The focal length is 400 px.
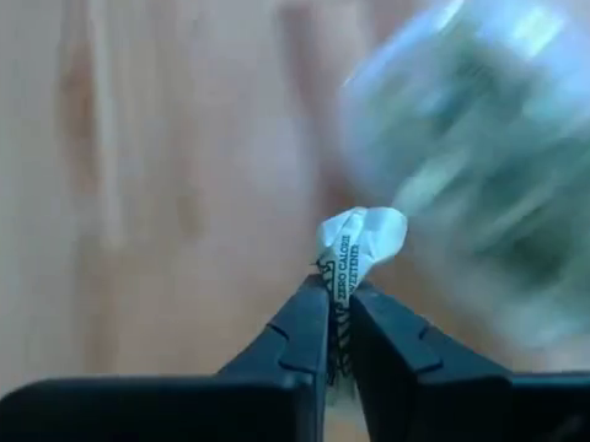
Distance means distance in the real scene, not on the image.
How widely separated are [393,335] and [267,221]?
0.308ft

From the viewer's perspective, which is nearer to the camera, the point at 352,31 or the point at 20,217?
the point at 20,217

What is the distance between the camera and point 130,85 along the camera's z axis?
170mm

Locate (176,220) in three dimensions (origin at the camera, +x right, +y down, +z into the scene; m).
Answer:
(-0.046, 0.000, 0.156)

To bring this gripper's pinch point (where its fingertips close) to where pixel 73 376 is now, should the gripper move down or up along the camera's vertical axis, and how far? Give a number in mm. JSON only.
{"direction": "down", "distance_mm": 36}

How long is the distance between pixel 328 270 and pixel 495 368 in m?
0.05

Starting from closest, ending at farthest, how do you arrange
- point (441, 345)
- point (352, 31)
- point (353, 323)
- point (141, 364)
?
1. point (441, 345)
2. point (353, 323)
3. point (141, 364)
4. point (352, 31)

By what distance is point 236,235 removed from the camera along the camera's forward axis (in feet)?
0.51

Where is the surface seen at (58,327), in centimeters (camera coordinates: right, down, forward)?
(-8.5, 3.8, 14.3)

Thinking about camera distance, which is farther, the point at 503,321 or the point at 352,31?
the point at 352,31

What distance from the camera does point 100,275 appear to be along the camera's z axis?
0.489 ft

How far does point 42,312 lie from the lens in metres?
0.14

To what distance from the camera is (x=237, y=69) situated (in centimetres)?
17.5

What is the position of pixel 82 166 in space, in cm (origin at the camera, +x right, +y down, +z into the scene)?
(-8.5, -2.2, 16.0)

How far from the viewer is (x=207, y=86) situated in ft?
0.56

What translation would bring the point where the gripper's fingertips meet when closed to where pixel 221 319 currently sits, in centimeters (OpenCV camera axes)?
(-3.9, 1.8, 3.8)

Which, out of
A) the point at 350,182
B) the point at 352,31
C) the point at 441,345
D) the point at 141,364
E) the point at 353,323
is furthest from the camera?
the point at 352,31

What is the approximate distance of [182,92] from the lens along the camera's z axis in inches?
6.72

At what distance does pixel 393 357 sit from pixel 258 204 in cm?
10.2

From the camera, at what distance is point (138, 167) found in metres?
0.16

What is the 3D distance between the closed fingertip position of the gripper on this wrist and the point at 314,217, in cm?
5.4

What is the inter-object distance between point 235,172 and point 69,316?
81mm

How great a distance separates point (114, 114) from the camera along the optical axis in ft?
0.55

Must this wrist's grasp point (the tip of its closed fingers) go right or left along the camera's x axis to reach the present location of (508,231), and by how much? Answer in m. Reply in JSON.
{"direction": "right", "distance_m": 0.065}

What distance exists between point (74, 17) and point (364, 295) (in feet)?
0.59

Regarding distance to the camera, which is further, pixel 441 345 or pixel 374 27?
pixel 374 27

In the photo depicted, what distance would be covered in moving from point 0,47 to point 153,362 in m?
0.15
